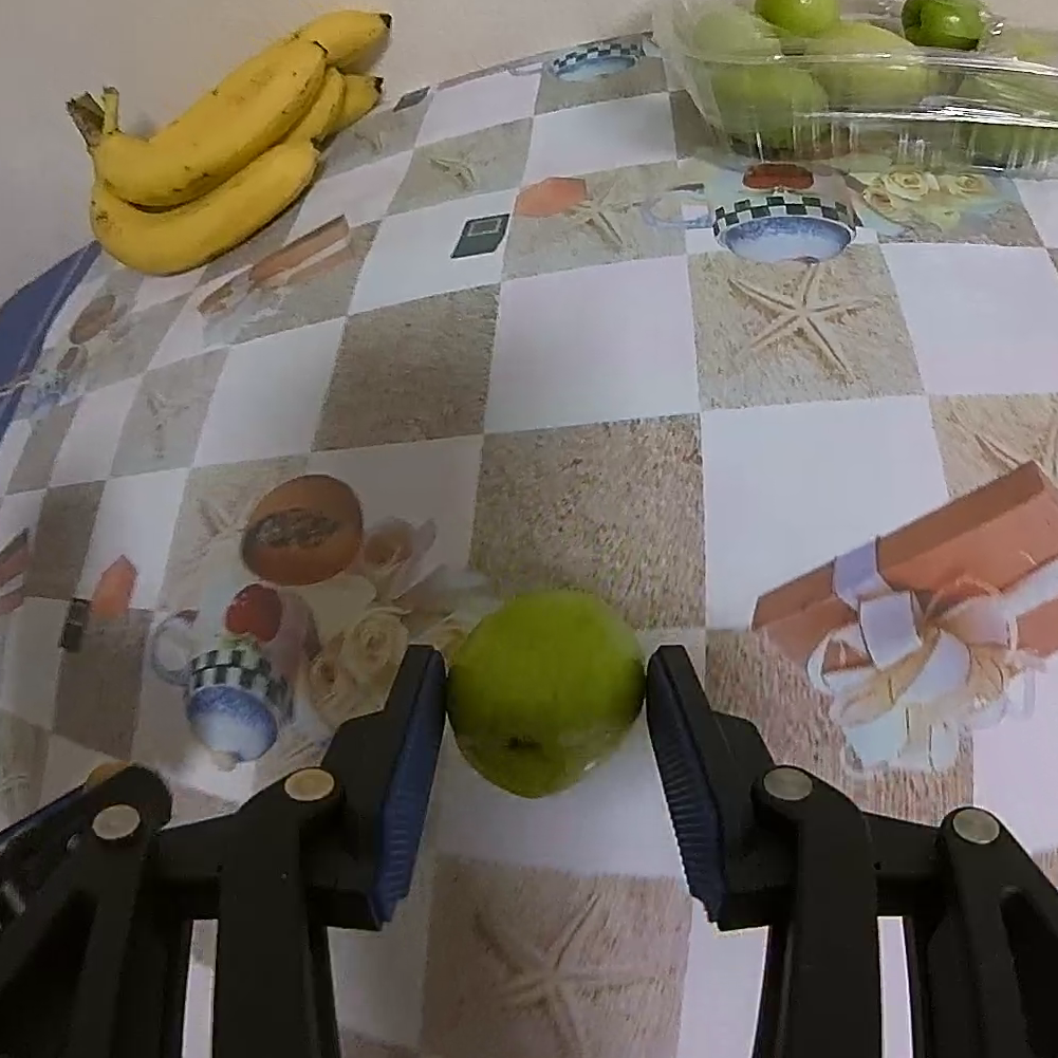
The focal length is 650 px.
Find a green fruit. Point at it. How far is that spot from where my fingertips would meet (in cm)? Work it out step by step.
Where the fingertips would meet: pixel (544, 675), depth: about 12.9 cm
Green fruit: pixel (549, 691), depth: about 10.8 cm
Forward = object depth - fingertip depth = 10.8 - 12.9 = -2.1 cm
Right of the fingertips: about 0.1 cm
Down from the fingertips: about -0.3 cm
Distance = sqrt(forward^2 + right^2 + down^2) = sqrt((-2.1)^2 + 0.1^2 + (-0.3)^2) = 2.1 cm
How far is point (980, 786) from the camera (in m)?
0.114
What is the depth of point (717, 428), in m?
0.175
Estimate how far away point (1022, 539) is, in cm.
13.2
